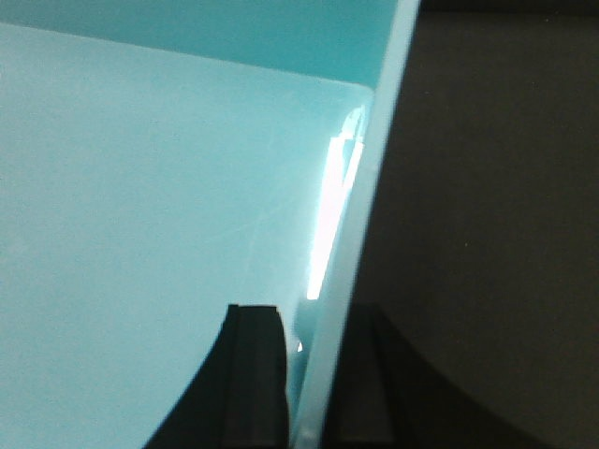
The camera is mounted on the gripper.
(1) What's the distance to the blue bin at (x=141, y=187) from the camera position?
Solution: 0.198 m.
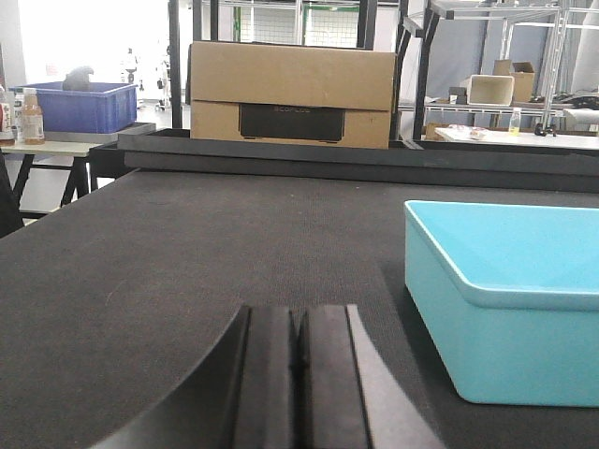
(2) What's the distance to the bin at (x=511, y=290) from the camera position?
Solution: 0.320 m.
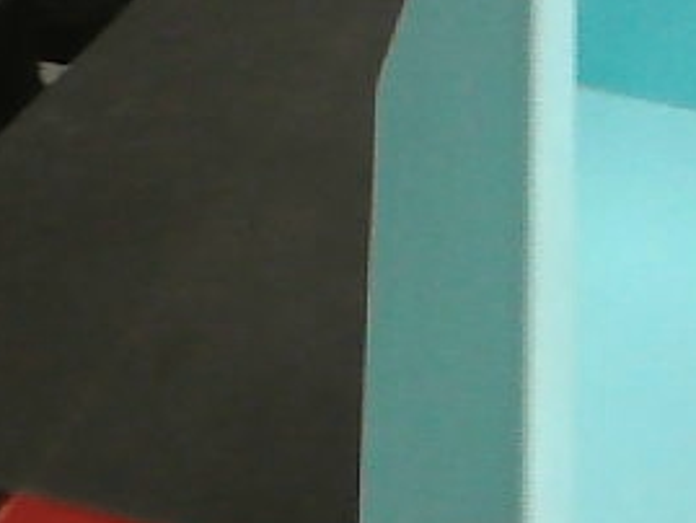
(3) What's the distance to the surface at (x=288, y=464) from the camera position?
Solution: 0.541 m.
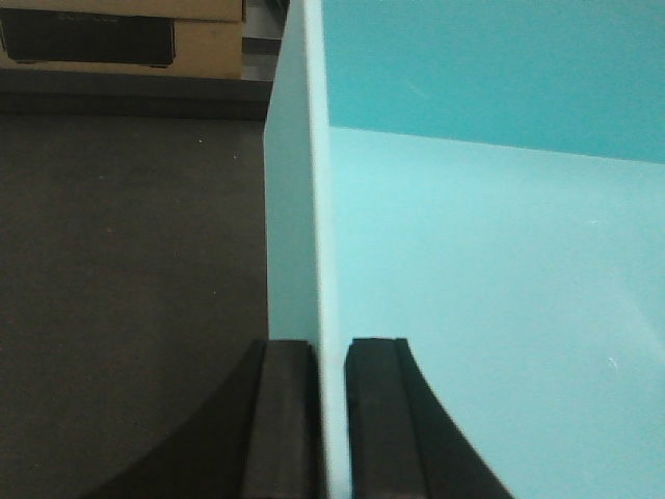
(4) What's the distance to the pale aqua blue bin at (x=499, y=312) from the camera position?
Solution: 0.229 m.
